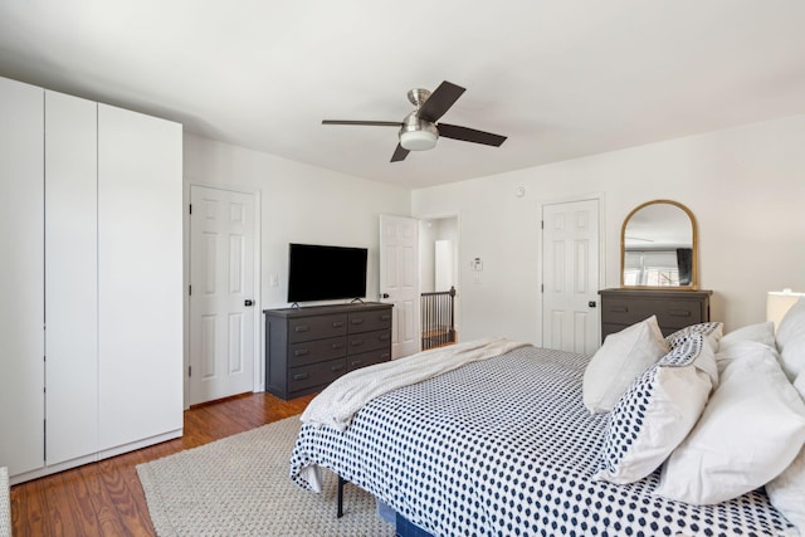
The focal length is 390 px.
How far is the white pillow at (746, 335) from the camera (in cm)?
185.3
